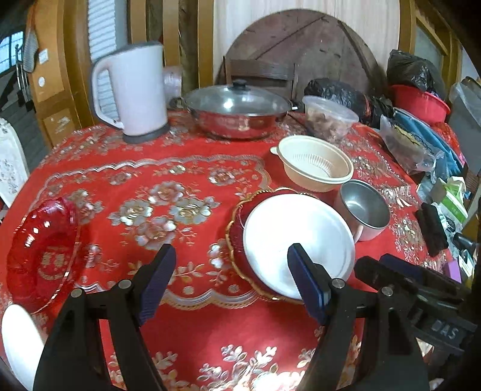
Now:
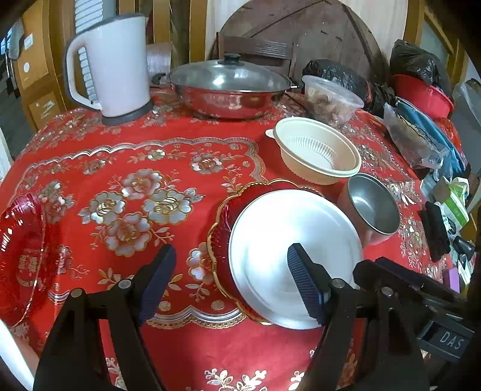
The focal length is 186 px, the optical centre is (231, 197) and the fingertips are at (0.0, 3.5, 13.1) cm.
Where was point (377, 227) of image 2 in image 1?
[368, 223]
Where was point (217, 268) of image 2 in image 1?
[235, 257]
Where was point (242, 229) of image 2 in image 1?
[253, 226]
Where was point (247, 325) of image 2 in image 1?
[260, 304]
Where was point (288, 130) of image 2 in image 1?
[289, 147]
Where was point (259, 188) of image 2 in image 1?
[266, 195]
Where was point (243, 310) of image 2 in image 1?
[258, 290]
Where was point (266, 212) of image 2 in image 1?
[272, 212]
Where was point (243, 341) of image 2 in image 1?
[257, 319]
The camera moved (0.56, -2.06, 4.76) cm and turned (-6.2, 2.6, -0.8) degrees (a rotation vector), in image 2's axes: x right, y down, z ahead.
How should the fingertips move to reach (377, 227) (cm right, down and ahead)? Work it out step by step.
Same point in image 1: (368, 223)
Lens distortion: significant, but it mostly cancels in the depth
Without the rotation = (368, 223) rotated by (6.2, -2.6, 0.8) degrees = (354, 204)
Parallax in x = 354 - 377 = -23 px
Pixels from centre = 354 - 231 = 123 px
Depth = (focal length * move right - pixels from centre * move ahead) / parallax = (186 * 0.56 - 123 * 4.76) / (-23) = (104.16 - 585.48) / (-23) = -481.32 / (-23) = 20.9 cm
Right of the camera ~ 21.6 cm
Down from the camera ~ 4.5 cm
From the fingertips = (right, down, depth) - fingertips = (21.6, 4.5, 20.9) - (0.0, 3.5, 13.1) = (21.6, 1.0, 7.8) cm
Would closing now pinch that exact spot? no
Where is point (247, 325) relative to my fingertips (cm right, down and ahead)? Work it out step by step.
Same point in image 1: (260, 304)
Lens distortion: too large to triangulate
Depth ~ 14.4 cm
Right of the camera ~ 1.5 cm
Down from the camera ~ 12.0 cm
From the fingertips = (right, down, depth) - fingertips = (1.5, 12.0, 14.4) - (0.0, 3.5, 13.1) = (1.5, 8.5, 1.3) cm
Would closing now pinch that exact spot? no
